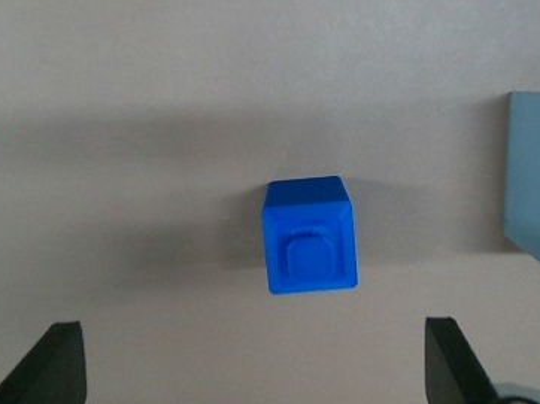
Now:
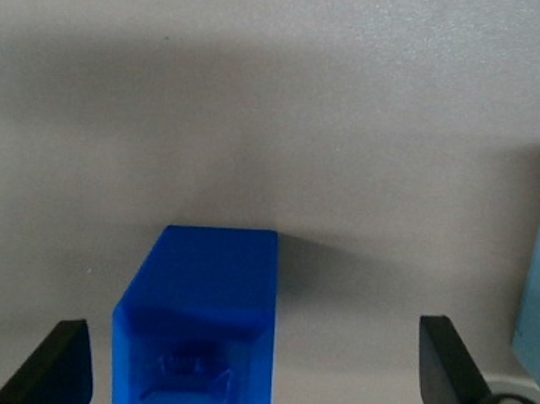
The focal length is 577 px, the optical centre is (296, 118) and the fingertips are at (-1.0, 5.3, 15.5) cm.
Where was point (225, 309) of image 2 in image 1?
[324, 203]
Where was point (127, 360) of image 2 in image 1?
[274, 234]
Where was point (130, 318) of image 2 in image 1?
[271, 212]
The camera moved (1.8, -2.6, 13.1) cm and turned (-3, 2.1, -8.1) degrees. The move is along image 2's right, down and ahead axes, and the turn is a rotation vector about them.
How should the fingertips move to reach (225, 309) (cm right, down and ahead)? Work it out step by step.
In image 1: (324, 203)
Lens distortion: small
Without the rotation = (324, 203) rotated by (3, -2.1, 8.1) degrees = (293, 174)
Parallax in y = 174 - 309 = -135 px
Pixels from centre = 174 - 118 = 56 px
Depth = (focal length * move down - pixels from centre * move ahead) / parallax = (577 * (-2.6) - 56 * 13.1) / (-135) = (-1500.2 - 733.6) / (-135) = -2233.8 / (-135) = 16.5 cm
Right of the camera = (x - centre x) * depth / focal length = (225 - 296) * 16.5 / 577 = -2.0 cm
Down from the camera = (y - centre y) * depth / focal length = (309 - 118) * 16.5 / 577 = 5.5 cm
Offset = (right, down, depth) - fingertips = (-2.0, 5.5, 16.5) - (-1.0, 5.3, 15.5) = (-1.0, 0.2, 1.0) cm
Between the fingers? maybe
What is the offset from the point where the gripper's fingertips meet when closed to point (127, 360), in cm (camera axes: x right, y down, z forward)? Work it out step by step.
In image 1: (274, 234)
Lens distortion: small
Without the rotation = (274, 234) rotated by (3, -2.1, 8.1) degrees = (239, 198)
Parallax in y = 198 - 360 = -162 px
Pixels from centre = 198 - 118 = 80 px
Depth = (focal length * move down - pixels from centre * move ahead) / parallax = (577 * (-2.6) - 80 * 13.1) / (-162) = (-1500.2 - 1048) / (-162) = -2548.2 / (-162) = 15.7 cm
Right of the camera = (x - centre x) * depth / focal length = (127 - 296) * 15.7 / 577 = -4.6 cm
Down from the camera = (y - centre y) * depth / focal length = (360 - 118) * 15.7 / 577 = 6.6 cm
Offset = (right, down, depth) - fingertips = (-4.6, 6.6, 15.7) - (-1.0, 5.3, 15.5) = (-3.6, 1.3, 0.2) cm
Between the fingers? maybe
